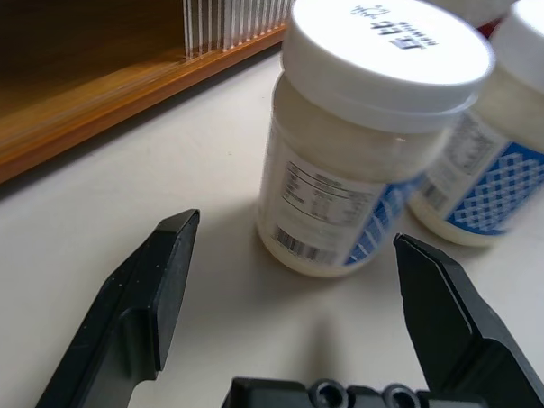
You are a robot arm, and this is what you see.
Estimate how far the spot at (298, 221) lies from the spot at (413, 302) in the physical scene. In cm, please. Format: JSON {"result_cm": 4.3}
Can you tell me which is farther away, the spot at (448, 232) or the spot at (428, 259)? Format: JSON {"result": "spot at (448, 232)"}
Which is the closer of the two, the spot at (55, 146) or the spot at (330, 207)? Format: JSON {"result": "spot at (330, 207)"}
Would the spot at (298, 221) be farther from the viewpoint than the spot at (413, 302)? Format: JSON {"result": true}
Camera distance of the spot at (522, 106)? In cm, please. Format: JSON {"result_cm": 11.7}
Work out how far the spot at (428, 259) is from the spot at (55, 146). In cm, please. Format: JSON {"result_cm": 16.0}
